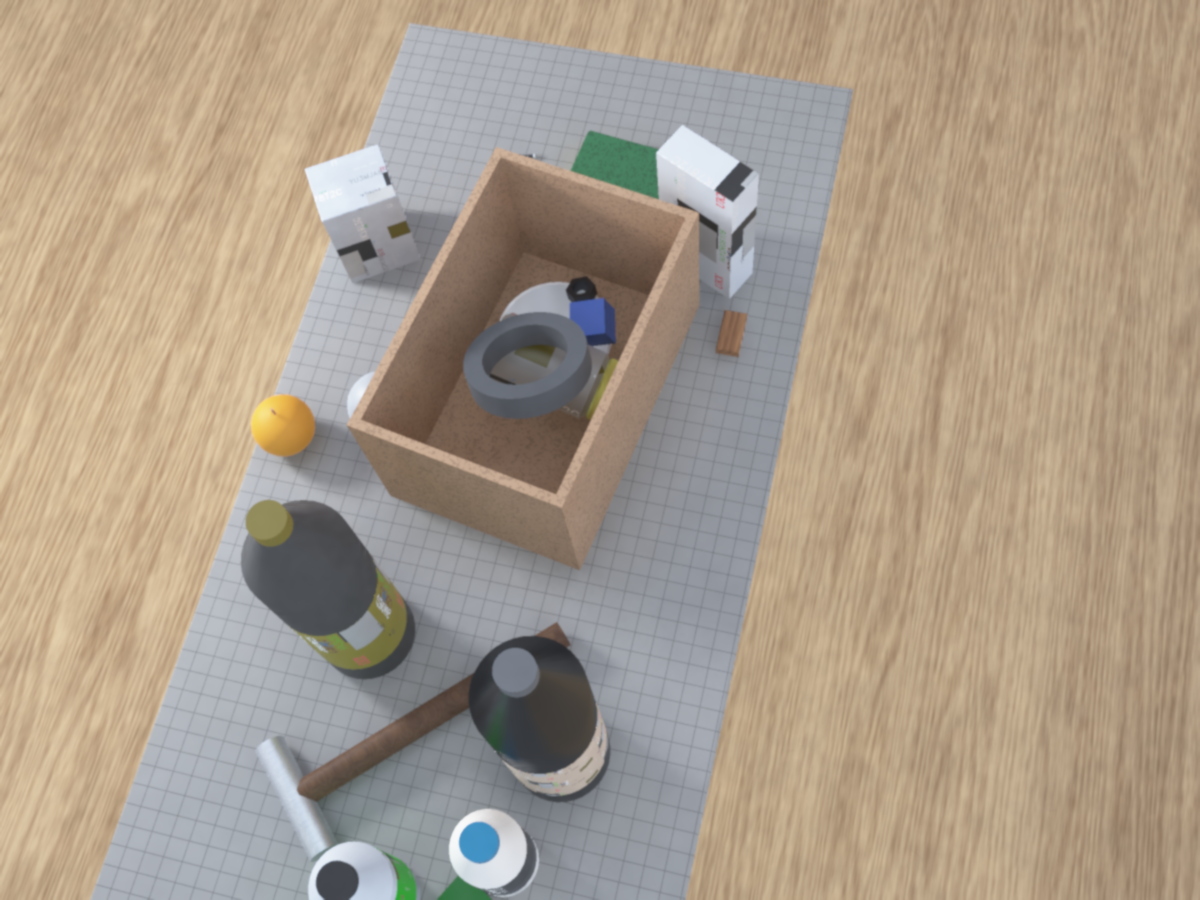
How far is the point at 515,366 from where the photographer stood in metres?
1.204

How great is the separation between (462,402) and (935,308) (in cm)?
119.1

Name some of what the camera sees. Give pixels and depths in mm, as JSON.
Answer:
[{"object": "cube", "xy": [595, 320], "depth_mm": 1223}, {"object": "nut", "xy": [580, 286], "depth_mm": 1301}]

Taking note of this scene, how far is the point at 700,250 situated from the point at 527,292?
17.5cm

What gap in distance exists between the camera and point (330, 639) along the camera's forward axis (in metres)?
1.076

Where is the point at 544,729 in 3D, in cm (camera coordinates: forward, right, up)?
(92.4, -3.9, -19.5)

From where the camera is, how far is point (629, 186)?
1.358 metres

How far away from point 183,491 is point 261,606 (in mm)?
1049

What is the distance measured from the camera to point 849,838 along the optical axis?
1.927m

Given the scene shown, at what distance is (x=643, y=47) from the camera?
250.2 cm

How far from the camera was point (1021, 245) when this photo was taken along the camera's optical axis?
7.483 ft

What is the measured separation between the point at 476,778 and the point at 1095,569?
1251 millimetres

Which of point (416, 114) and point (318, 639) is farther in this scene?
point (416, 114)

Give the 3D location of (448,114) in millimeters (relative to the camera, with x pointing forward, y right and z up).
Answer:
(1444, -165, 366)

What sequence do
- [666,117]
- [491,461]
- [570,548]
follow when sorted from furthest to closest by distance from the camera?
1. [666,117]
2. [491,461]
3. [570,548]

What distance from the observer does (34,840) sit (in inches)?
79.19

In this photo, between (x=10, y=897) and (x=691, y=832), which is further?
(x=10, y=897)

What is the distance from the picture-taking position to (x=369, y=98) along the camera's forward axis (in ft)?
8.210
